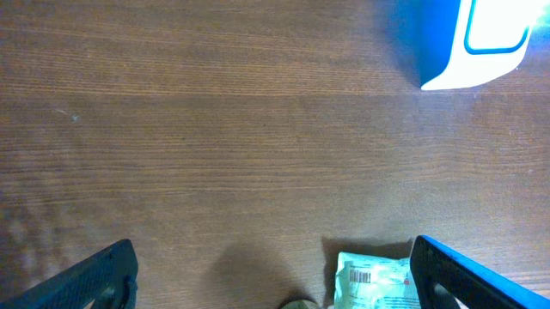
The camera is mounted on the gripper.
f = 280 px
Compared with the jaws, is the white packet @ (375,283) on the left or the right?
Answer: Right.
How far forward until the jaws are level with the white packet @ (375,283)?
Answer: 0.141m.
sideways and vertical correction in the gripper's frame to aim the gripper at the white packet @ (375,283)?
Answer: 0.110m right / 0.189m down.
